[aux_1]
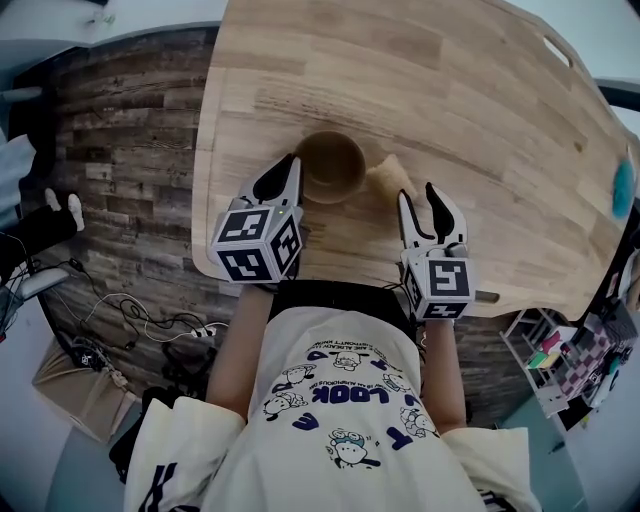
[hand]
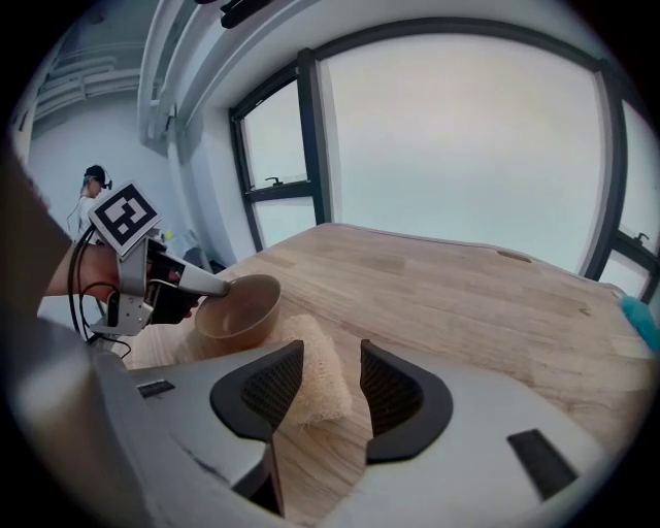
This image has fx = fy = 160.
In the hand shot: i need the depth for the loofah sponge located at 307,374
Looks like 134 millimeters.

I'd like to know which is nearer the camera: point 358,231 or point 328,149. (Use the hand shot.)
It's point 358,231.

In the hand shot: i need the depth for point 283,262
Its depth is about 361 millimeters.

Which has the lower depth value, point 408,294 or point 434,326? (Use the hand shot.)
Going with point 434,326.

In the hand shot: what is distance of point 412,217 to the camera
About 736 millimeters.

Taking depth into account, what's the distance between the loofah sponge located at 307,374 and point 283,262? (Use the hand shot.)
269 millimeters or so.

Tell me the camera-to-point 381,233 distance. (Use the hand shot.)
Roughly 482 millimeters.

